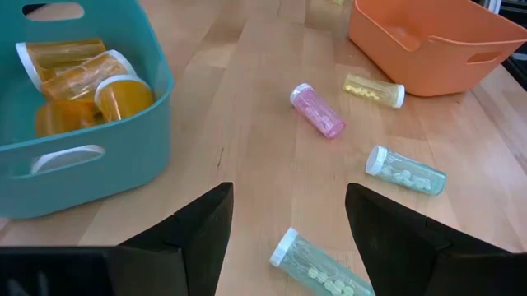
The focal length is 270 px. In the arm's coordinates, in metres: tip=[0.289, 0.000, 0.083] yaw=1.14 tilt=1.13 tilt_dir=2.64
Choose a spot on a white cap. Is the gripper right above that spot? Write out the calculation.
White cap: pixel (284, 245)
Going straight down, the gripper lands at: (260, 281)
Offset right in the image ~ 0.013 m
Offset up in the image ~ 0.016 m
Image right, in the arm's axes = (cos(yaw), sin(yaw)) = (cos(1.14), sin(1.14)) = (0.418, 0.909)
Image up, in the arm's axes = (-sin(yaw), cos(yaw)) = (-0.909, 0.418)
Move = offset right * image right + offset up * image up = 0.013 * (0.418, 0.909) + 0.016 * (-0.909, 0.418) = (-0.009, 0.019) m
Goal = tip + move = (0.289, 0.000) + (-0.009, 0.019) = (0.280, 0.019) m
Distance to move = sqrt((-0.009)**2 + 0.019**2) = 0.021 m
Lined up (within 0.02 m)? 0.021 >= 0.02, so no
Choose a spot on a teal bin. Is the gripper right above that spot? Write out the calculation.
Teal bin: pixel (41, 193)
Going straight down, the gripper lands at: (260, 281)
Offset right in the image ~ -0.141 m
Offset up in the image ~ 0.032 m
Image right, in the arm's axes = (cos(yaw), sin(yaw)) = (cos(1.14), sin(1.14)) = (0.418, 0.909)
Image up, in the arm's axes = (-sin(yaw), cos(yaw)) = (-0.909, 0.418)
Move = offset right * image right + offset up * image up = -0.141 * (0.418, 0.909) + 0.032 * (-0.909, 0.418) = (-0.088, -0.115) m
Goal = tip + move = (0.289, 0.000) + (-0.088, -0.115) = (0.201, -0.115) m
Distance to move = sqrt((-0.088)**2 + (-0.115)**2) = 0.145 m
Lined up (within 0.02 m)? 0.145 >= 0.02, so no
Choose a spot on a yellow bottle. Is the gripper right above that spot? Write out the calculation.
Yellow bottle: pixel (123, 94)
Going straight down, the gripper lands at: (260, 281)
Offset right in the image ~ -0.125 m
Offset up in the image ~ 0.130 m
Image right, in the arm's axes = (cos(yaw), sin(yaw)) = (cos(1.14), sin(1.14)) = (0.418, 0.909)
Image up, in the arm's axes = (-sin(yaw), cos(yaw)) = (-0.909, 0.418)
Move = offset right * image right + offset up * image up = -0.125 * (0.418, 0.909) + 0.130 * (-0.909, 0.418) = (-0.170, -0.059) m
Goal = tip + move = (0.289, 0.000) + (-0.170, -0.059) = (0.119, -0.059) m
Distance to move = sqrt((-0.170)**2 + (-0.059)**2) = 0.180 m
Lined up (within 0.02 m)? 0.180 >= 0.02, so no
